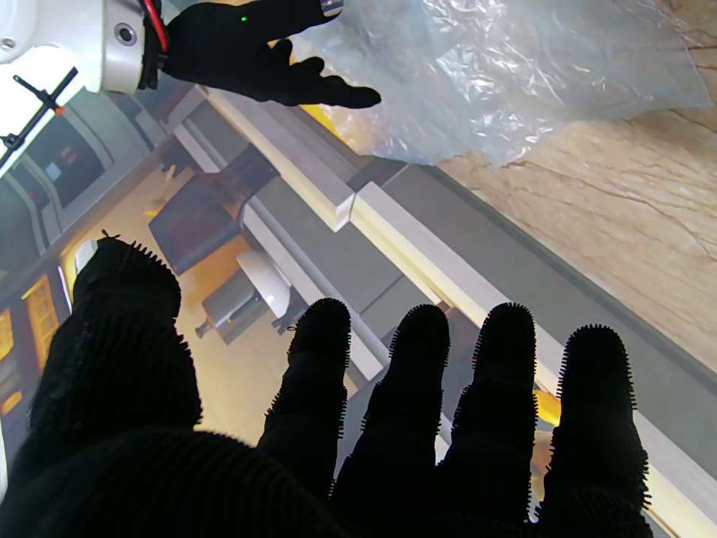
What's the depth to the point at column 713, row 278 in inches?
11.3

distance the point at column 582, row 125 and the point at column 209, row 321
(Unit: inches)
22.8

The point at column 209, row 321 is how far from the camera in inches?
26.1

Quick sanity check: the point at column 79, row 172 more than 31 inches out from the camera? Yes or no?
Yes

In this photo, does the point at column 611, row 214 lie less than 8 inches from the point the shot was taken from? Yes or no?
No

Would the point at column 388, row 220 be more than 11 inches from the camera in this shot? Yes or no?
Yes

How far is the point at column 159, row 41 from where the picture was taken in inches?
11.9

